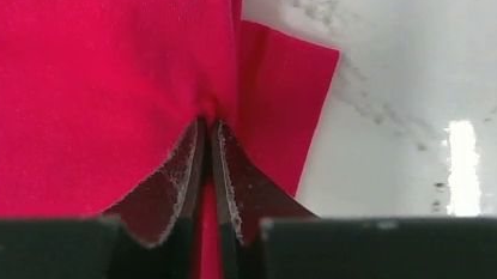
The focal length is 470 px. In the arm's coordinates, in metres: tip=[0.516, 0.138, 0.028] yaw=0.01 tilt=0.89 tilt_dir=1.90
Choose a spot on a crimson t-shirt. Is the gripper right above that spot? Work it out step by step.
Crimson t-shirt: at (37, 58)
Where the gripper would land: (221, 130)
Offset right in the image ≈ -0.055 m
Offset up in the image ≈ 0.025 m
Image right, in the arm's axes = (cos(yaw), sin(yaw)) = (cos(0.01), sin(0.01)) = (1.000, 0.010)
Image up, in the arm's axes = (-sin(yaw), cos(yaw)) = (-0.010, 1.000)
Move = offset right × image right + offset up × image up = -0.055 × (1.000, 0.010) + 0.025 × (-0.010, 1.000) = (-0.055, 0.024) m
Goal = tip + move = (0.516, 0.138) + (-0.055, 0.024) = (0.461, 0.162) m
Length of the move = √((-0.055)² + 0.024²) = 0.060 m
Lined up (within 0.02 m)? 0.060 ≥ 0.02, so no
